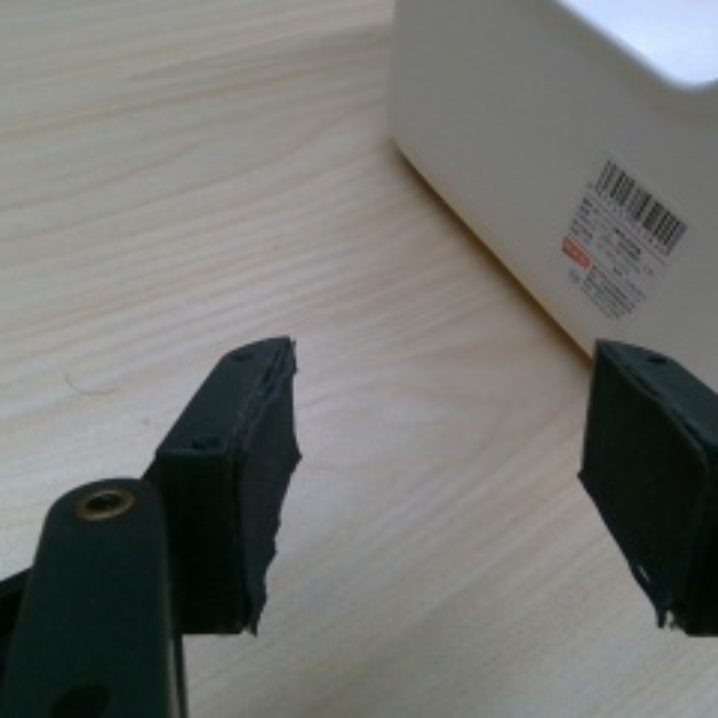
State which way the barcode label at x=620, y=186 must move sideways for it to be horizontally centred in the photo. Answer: Left.
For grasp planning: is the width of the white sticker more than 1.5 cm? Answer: Yes.
